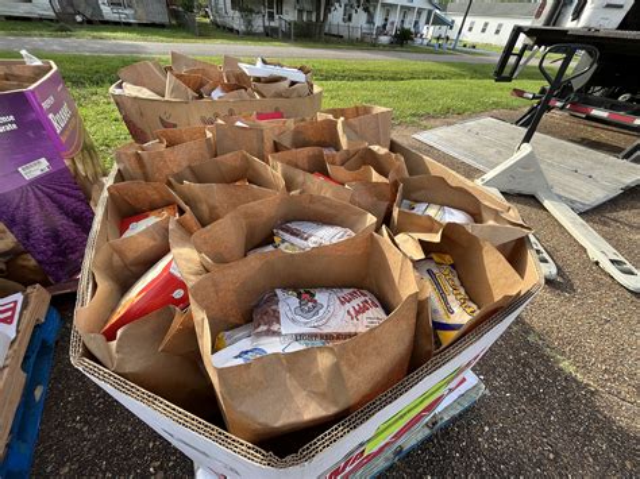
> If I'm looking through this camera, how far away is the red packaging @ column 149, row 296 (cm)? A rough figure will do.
76
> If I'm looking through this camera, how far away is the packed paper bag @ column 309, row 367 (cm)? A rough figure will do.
57
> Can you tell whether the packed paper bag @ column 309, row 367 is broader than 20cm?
Yep.
